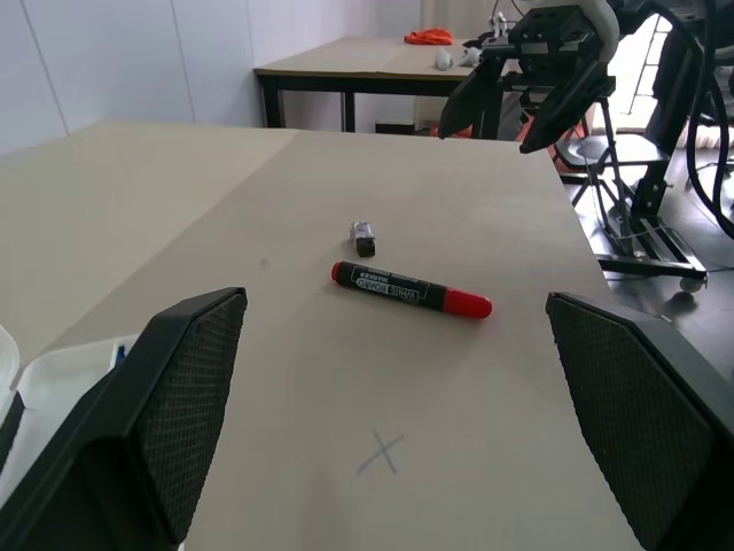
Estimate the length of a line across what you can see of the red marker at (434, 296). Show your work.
Real size ≈ 12.2 cm
Opposite edges: (331, 270), (491, 311)
Size in pixels = √((491 - 331)² + (311 - 270)²) = 165 px
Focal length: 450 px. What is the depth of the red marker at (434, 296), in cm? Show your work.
Depth = focal length × real size / size in pixels = 450 × 12.2 / 165 = 33.3 cm
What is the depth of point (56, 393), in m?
0.253
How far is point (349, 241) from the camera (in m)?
0.414
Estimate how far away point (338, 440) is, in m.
0.226
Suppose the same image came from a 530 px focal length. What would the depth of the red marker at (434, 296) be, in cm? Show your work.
Depth = focal length × real size / size in pixels = 530 × 12.2 / 165 = 39.2 cm
